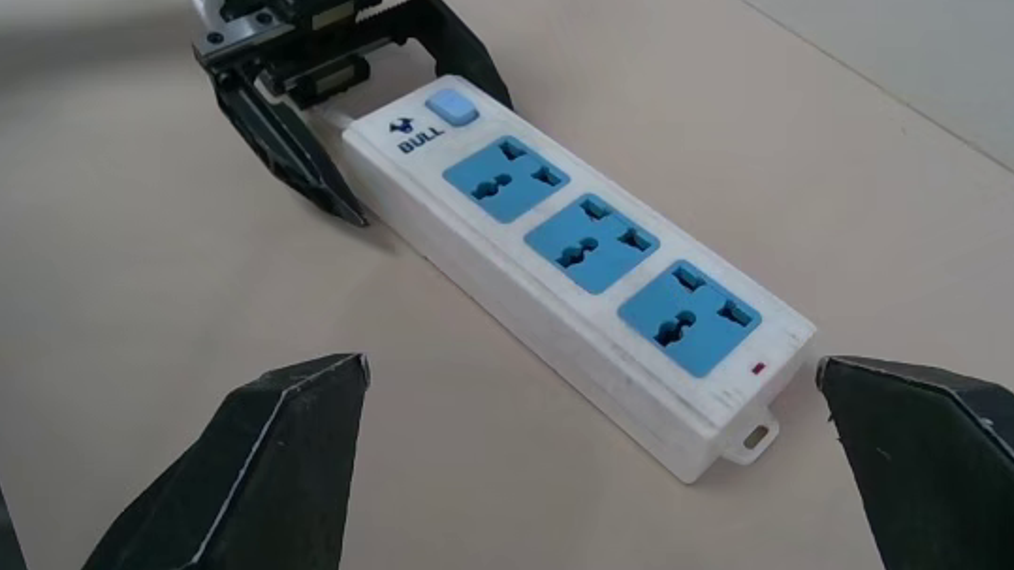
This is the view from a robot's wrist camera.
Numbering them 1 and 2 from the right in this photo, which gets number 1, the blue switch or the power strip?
the power strip

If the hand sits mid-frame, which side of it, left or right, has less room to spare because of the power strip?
right

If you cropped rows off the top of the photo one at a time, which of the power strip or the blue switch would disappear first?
the blue switch

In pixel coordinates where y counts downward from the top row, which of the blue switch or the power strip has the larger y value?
the power strip

